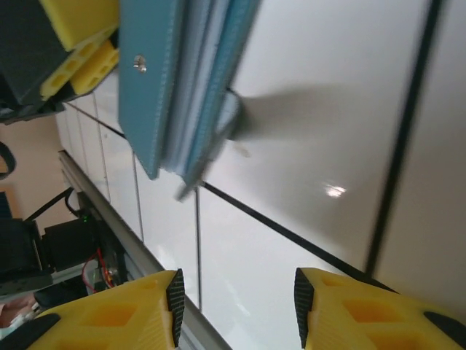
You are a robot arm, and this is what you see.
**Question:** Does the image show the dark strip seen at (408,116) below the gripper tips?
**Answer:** no

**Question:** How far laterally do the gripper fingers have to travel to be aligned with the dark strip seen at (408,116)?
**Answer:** right: 0.041 m

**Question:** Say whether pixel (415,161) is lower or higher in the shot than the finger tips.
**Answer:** higher

